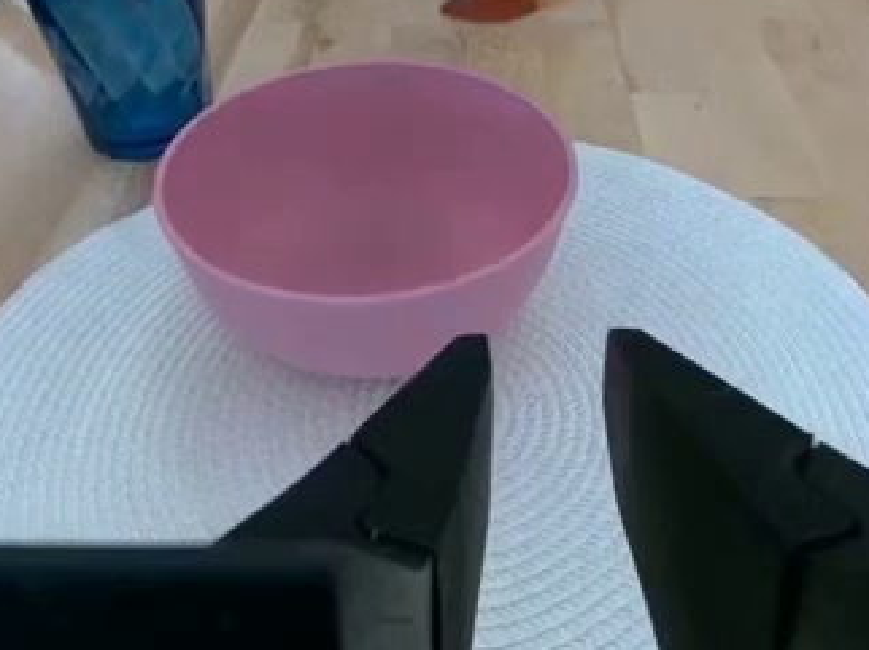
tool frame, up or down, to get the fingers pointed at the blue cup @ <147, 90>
down
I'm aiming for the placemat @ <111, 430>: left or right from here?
left
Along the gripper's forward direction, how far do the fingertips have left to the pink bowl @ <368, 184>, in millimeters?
about 272mm
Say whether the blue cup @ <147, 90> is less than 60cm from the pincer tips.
yep
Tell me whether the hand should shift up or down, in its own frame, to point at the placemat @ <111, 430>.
down
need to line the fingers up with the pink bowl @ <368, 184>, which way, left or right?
left
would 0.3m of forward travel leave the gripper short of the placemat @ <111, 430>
nope
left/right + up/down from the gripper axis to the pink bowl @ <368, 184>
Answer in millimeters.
left by 51mm, down by 68mm
